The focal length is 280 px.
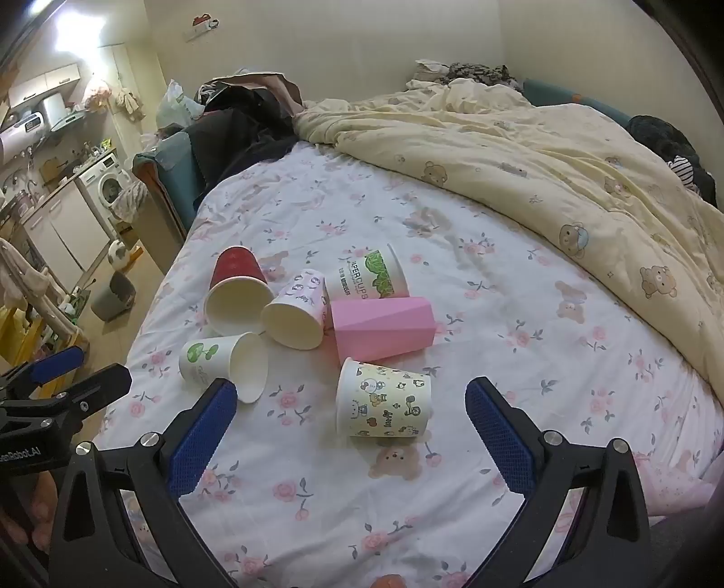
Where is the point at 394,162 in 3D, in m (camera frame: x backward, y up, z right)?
(-0.548, 0.301, 0.095)

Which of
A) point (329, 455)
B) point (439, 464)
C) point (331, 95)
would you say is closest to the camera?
point (439, 464)

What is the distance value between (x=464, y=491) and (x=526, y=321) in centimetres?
20.0

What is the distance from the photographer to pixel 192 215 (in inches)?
22.57

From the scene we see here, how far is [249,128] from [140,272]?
1.206m

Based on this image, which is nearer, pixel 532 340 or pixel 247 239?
pixel 532 340

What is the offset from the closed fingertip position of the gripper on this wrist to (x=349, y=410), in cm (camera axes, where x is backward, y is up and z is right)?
(-6.7, -4.4, -0.3)

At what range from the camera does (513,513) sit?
0.476 ft

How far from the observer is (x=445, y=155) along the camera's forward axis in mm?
459

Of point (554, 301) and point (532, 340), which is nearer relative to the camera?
point (532, 340)

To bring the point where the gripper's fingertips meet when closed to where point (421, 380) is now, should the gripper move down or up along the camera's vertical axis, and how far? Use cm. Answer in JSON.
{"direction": "down", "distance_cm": 2.7}

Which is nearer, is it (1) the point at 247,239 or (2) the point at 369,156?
(1) the point at 247,239

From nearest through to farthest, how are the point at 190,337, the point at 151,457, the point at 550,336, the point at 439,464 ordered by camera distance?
the point at 151,457
the point at 439,464
the point at 550,336
the point at 190,337

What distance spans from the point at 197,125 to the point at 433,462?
0.893 m

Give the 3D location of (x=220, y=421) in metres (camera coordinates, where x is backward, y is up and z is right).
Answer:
(-0.090, -0.046, -0.049)

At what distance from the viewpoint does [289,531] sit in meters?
0.170

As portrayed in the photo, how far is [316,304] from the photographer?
28.5 cm

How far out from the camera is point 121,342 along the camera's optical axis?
1031 mm

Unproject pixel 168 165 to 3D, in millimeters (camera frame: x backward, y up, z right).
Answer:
(-468, 301, -405)

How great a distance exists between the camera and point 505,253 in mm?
347

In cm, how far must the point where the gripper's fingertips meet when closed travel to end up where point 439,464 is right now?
14.3

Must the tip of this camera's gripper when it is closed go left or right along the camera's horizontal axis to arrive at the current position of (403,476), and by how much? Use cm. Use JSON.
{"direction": "right", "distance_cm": 4.3}

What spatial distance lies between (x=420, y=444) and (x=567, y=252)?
0.337 m

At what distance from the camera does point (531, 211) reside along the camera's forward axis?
1.132 ft

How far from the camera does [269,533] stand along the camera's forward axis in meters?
0.168

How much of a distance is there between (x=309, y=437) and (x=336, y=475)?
47mm

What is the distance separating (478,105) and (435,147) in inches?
24.22
